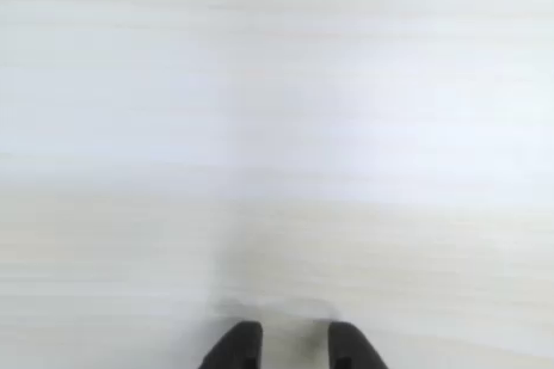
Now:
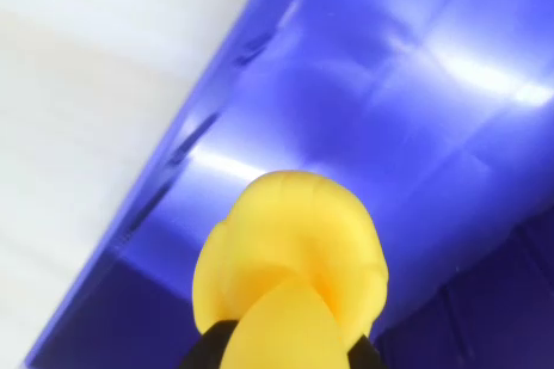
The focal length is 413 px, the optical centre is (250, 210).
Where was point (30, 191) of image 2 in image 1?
out of view
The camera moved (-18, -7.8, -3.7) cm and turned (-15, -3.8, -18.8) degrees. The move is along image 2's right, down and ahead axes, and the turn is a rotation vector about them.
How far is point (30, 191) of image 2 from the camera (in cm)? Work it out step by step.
Match in image 1: out of view, so can't triangulate
Depth by eye ≈ 18.0 cm
